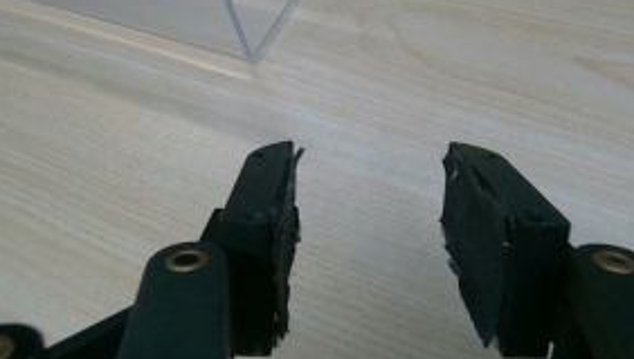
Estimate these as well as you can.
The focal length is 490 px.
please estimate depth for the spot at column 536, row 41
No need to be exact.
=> Around 0.18 m.
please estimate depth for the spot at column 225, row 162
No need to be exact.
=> Around 0.17 m.
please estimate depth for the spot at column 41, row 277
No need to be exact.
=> Around 0.16 m.
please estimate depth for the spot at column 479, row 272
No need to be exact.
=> Around 0.08 m.
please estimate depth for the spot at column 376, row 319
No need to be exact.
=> Around 0.14 m.
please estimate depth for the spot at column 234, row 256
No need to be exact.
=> Around 0.08 m.
